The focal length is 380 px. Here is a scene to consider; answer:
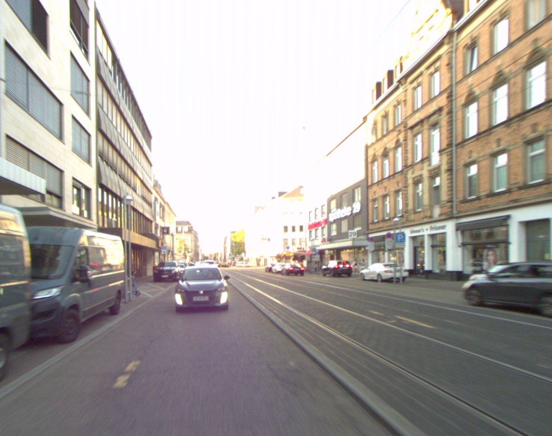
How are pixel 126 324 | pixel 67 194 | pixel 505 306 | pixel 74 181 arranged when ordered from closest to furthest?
pixel 126 324 < pixel 505 306 < pixel 67 194 < pixel 74 181

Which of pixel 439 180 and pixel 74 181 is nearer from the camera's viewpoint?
pixel 74 181

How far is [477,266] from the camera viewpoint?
97.7 ft

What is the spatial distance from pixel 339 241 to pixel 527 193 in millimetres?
23359

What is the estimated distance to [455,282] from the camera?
88.4 ft

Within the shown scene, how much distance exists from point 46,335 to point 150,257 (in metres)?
40.0

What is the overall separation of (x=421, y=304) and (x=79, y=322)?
36.1 feet

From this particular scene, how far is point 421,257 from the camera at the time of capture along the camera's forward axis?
32898 millimetres

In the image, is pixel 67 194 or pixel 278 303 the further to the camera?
pixel 67 194

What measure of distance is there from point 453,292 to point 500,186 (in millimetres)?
7836

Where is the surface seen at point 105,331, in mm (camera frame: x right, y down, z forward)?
(-4261, 2813, 8474)

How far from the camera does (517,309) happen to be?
11724 millimetres

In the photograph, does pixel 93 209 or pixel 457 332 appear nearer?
pixel 457 332

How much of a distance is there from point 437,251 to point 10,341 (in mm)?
29950

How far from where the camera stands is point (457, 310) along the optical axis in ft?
40.2

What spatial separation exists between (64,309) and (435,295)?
17029 mm

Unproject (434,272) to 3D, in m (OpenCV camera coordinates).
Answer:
(11.23, 4.25, 30.13)

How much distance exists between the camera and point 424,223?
102ft

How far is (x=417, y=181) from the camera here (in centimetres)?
3224

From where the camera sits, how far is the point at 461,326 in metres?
9.45

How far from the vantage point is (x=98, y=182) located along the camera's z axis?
21.7 metres

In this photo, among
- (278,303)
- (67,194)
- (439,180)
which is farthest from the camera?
(439,180)

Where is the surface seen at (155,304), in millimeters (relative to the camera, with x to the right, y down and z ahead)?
(-5099, 3565, 14654)
